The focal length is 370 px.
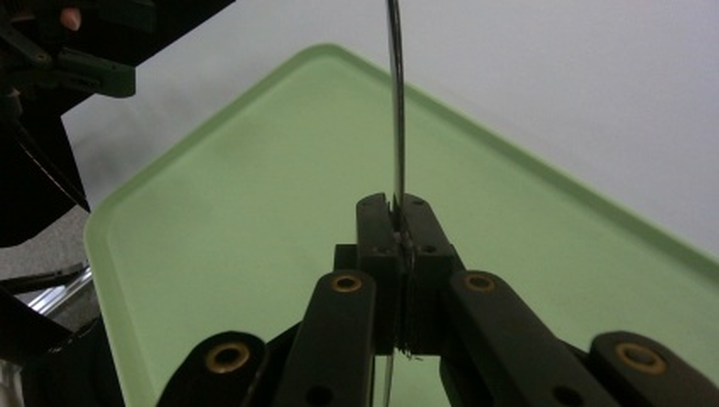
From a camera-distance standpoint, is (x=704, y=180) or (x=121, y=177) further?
(x=121, y=177)

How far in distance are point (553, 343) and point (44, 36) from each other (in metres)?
0.334

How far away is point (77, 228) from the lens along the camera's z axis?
1503mm

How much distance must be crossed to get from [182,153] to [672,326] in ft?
1.159

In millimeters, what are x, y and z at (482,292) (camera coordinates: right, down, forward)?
(23, 17, 69)

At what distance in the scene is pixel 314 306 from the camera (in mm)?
65

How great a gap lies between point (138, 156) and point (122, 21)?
120 millimetres

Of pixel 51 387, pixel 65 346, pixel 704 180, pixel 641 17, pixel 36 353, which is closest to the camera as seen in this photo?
pixel 704 180

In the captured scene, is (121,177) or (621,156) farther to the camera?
(121,177)

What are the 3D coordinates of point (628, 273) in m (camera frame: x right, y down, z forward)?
(0.132, 0.035, 0.179)

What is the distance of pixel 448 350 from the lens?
0.076 m

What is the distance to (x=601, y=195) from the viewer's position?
0.192m

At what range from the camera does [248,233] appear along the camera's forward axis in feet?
0.859

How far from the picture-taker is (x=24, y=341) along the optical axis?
43.1 centimetres

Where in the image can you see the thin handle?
(399, 102)

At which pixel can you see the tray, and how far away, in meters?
[256, 211], 0.270 meters

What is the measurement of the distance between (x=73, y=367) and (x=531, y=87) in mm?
466

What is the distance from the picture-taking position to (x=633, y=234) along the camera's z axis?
0.185 metres

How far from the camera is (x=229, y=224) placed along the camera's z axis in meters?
0.271
